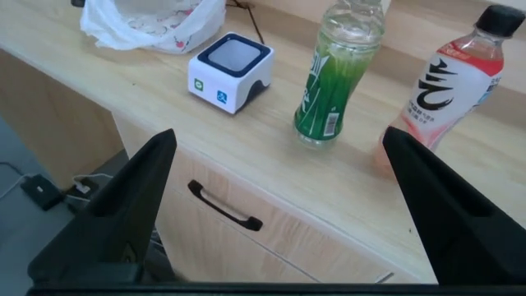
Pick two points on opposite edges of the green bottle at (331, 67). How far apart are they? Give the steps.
Real size: about 5.9 cm
Edges: (312, 62), (361, 76)
Size in the image = sqrt((361 - 312)^2 + (76 - 62)^2) = 51 px
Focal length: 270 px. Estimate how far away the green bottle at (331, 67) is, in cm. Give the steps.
Depth = focal length * real size / size in the image = 270 * 5.9 / 51 = 31.2 cm
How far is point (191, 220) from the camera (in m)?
0.595
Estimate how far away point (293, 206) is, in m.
0.352
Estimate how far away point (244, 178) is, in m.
0.372
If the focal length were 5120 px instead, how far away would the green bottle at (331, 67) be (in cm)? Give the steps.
Depth = focal length * real size / size in the image = 5120 * 5.9 / 51 = 592.3 cm
